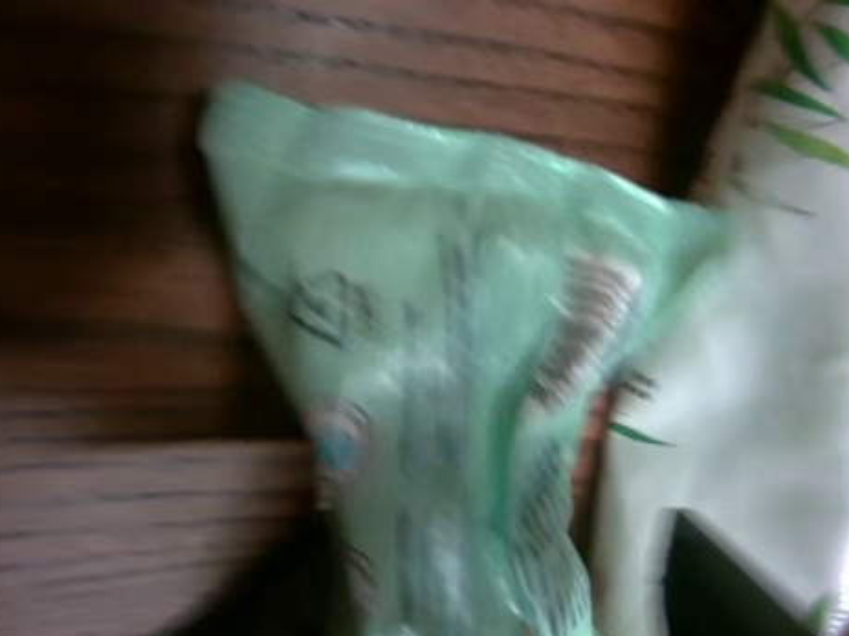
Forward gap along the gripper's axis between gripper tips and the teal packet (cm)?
0.8

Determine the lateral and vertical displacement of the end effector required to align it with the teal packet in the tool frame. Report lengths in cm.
0.3 to the left; 4.3 up

